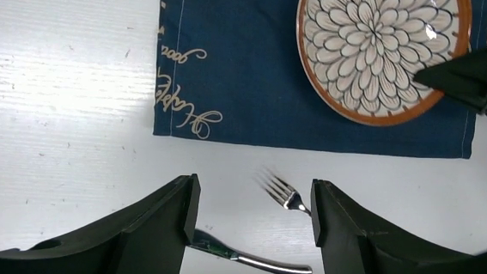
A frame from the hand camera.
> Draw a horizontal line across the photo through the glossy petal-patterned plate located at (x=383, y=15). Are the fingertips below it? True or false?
True.
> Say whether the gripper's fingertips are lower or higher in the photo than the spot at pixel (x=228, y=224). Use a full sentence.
In the photo, the gripper's fingertips appear higher than the spot at pixel (x=228, y=224).
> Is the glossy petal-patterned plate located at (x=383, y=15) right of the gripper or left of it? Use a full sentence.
Relative to my fingers, the glossy petal-patterned plate is on my right.
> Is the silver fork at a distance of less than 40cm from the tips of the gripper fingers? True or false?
true
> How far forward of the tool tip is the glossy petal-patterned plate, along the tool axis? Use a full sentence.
The forward offset of the glossy petal-patterned plate from the gripper's fingertips along the gripper's axis is 27.6cm.
